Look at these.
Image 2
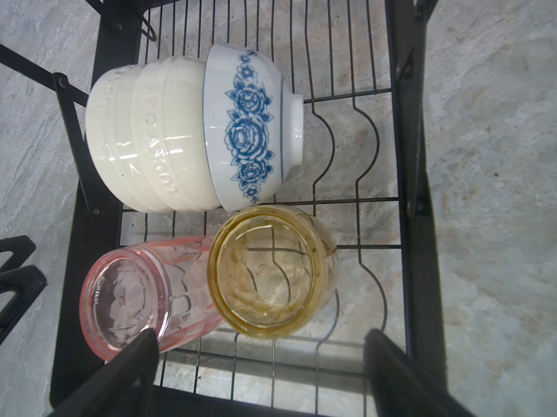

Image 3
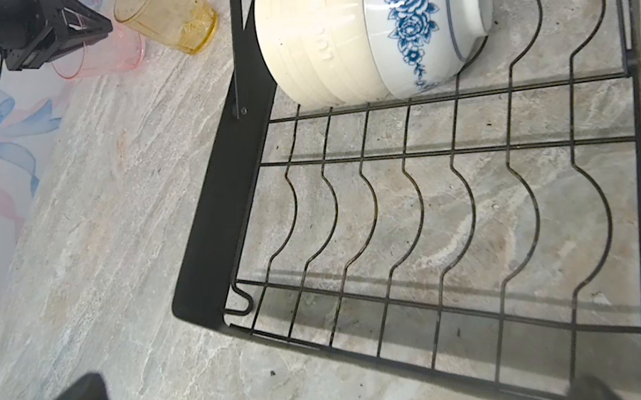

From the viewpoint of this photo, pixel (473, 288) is 299 mm away.
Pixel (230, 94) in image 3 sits 380 mm from the camera.
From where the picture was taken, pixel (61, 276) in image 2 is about 281 mm away.
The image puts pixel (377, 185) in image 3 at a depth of 360 mm.
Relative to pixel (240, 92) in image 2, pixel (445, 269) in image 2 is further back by 71 mm.
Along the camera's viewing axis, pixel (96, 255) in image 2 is 217 mm out.
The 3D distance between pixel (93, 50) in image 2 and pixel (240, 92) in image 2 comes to 350 mm.
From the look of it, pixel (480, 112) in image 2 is 215 mm from the camera.
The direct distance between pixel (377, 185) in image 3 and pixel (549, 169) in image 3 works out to 121 mm.
